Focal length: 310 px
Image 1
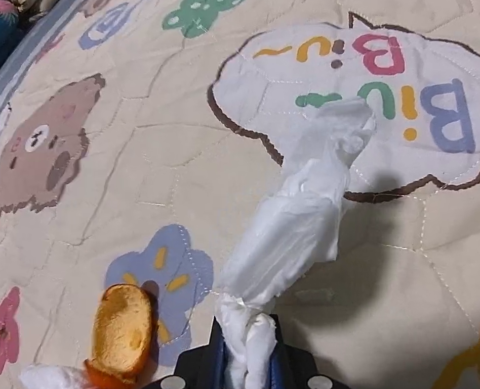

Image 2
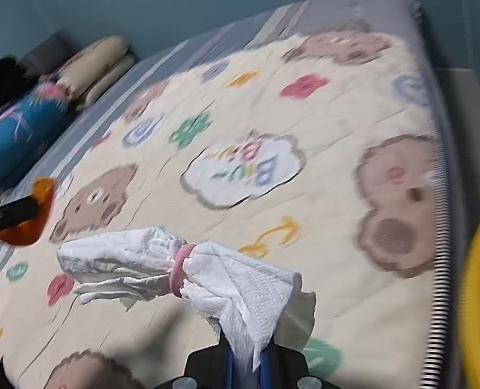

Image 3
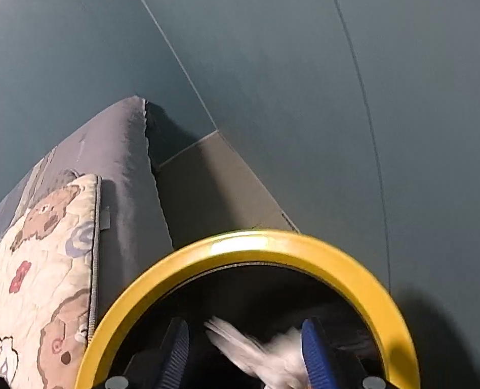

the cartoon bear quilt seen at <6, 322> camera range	0.412 metres.
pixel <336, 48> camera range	0.233 metres.
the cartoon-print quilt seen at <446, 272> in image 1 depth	0.106 metres.
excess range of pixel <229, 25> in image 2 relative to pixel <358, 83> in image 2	1.165 metres.
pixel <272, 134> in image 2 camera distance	0.449 metres.
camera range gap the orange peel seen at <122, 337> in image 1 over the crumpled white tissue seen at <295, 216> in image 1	0.071 metres.
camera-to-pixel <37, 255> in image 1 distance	0.220 metres.
